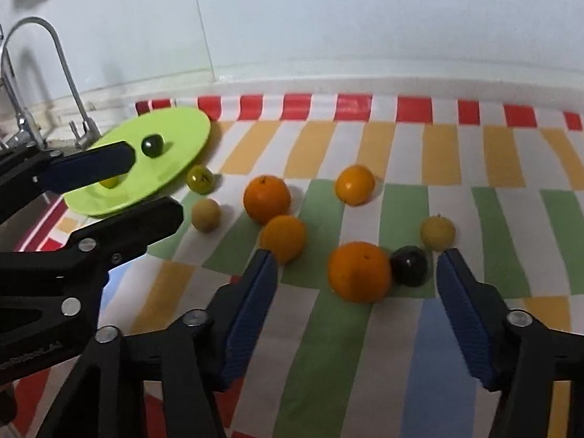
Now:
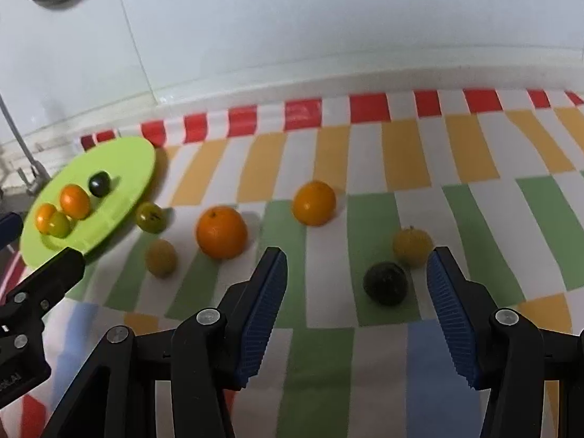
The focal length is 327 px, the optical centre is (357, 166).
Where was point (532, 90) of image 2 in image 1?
[567, 112]
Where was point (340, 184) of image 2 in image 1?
[380, 172]
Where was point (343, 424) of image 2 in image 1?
[350, 380]
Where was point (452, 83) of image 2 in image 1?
[493, 97]
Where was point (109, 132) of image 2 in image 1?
[165, 100]
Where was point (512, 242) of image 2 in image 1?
[527, 244]
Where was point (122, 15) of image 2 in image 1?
out of view
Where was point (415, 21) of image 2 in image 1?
[465, 34]
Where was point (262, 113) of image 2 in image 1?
[315, 102]
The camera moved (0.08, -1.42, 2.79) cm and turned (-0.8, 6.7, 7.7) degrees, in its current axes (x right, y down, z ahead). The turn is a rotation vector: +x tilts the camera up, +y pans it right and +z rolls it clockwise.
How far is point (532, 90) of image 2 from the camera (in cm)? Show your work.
In image 1: (567, 112)
Lens distortion: too large to triangulate
Depth by eye ~ 36.1 cm
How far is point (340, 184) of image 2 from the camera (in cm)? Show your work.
In image 1: (380, 172)
Lens distortion: small
Corrected for the turn = (380, 172) rotated by (0.8, -6.7, -7.7) degrees = (342, 167)
Shift in y = 167 - 184 = -17 px
Pixels from centre = 167 - 166 = 1 px
Depth = (focal length * move down - pixels from centre * move ahead) / shift = (327 * (-1.42) - 1 * 2.79) / (-17) = (-464.34 - 2.79) / (-17) = -467.13 / (-17) = 27.5 cm
